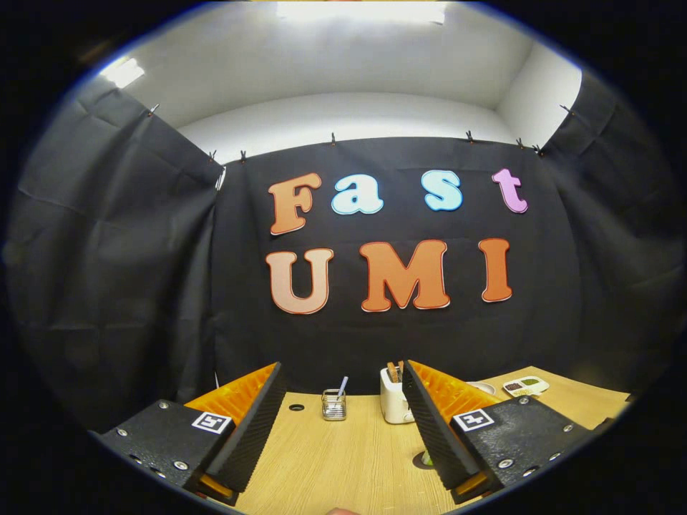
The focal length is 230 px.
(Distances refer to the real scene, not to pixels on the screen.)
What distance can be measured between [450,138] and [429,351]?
4.212ft

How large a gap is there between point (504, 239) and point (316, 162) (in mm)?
1013

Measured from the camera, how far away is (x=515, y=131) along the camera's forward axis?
126.6cm

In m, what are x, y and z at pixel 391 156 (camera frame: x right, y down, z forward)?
(0.240, -0.594, 1.078)

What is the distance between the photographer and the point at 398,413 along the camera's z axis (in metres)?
0.47

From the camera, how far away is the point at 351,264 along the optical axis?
920mm

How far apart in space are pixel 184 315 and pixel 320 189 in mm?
871

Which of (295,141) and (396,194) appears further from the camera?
(295,141)

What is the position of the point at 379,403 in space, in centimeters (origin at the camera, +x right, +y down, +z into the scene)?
(12.4, 56.9, 64.9)

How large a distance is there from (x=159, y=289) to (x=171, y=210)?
389 millimetres

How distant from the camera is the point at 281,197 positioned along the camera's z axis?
1.08 meters

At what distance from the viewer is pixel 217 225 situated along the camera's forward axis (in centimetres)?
102.2

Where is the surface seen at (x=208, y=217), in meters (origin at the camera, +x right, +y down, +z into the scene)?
(-0.673, -0.239, 1.022)

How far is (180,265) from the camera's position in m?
0.79

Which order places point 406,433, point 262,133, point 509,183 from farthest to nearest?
point 262,133 > point 509,183 > point 406,433

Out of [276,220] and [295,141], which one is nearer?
[276,220]

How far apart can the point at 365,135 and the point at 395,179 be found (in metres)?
0.56

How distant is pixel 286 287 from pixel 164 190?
2.430 ft

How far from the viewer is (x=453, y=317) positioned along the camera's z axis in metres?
0.81

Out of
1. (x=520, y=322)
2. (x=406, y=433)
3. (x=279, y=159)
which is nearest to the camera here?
(x=406, y=433)

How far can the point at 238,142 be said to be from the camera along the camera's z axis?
142.6cm

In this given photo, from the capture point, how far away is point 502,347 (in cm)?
75.4
